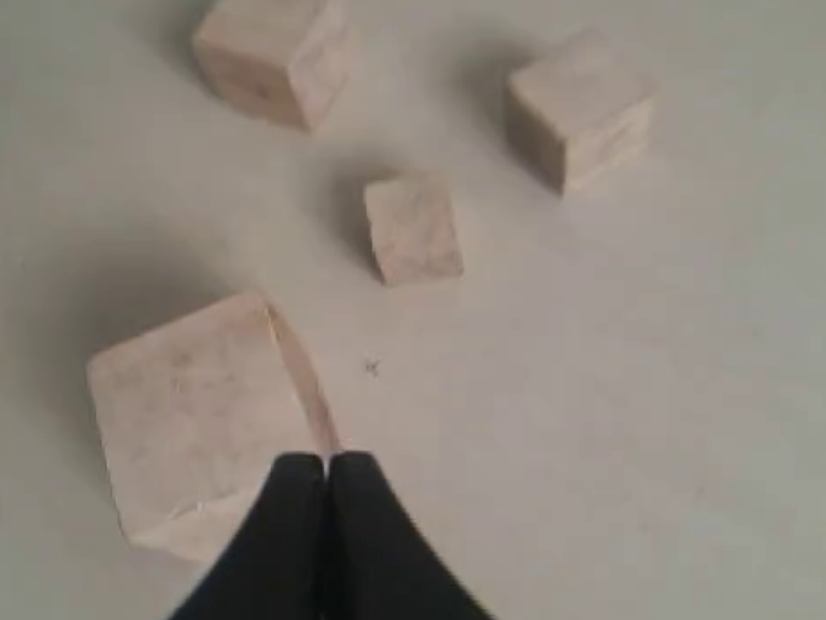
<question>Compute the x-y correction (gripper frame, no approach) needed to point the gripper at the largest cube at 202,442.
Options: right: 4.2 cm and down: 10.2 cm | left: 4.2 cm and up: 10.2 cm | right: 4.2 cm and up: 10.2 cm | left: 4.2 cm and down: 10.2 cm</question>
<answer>left: 4.2 cm and down: 10.2 cm</answer>
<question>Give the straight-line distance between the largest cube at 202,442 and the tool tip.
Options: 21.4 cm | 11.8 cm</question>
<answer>21.4 cm</answer>
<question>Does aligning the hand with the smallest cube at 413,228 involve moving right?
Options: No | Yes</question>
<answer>Yes</answer>
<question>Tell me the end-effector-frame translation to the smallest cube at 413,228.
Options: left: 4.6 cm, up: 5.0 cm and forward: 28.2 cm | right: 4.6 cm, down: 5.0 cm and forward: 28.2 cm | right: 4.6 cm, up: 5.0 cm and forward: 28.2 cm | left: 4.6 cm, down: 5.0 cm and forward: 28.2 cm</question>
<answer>right: 4.6 cm, down: 5.0 cm and forward: 28.2 cm</answer>
